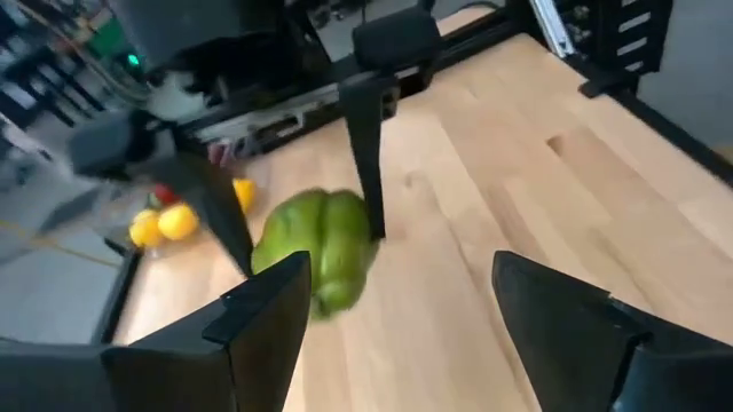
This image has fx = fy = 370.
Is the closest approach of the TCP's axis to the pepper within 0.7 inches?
no

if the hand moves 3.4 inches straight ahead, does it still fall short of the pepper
no

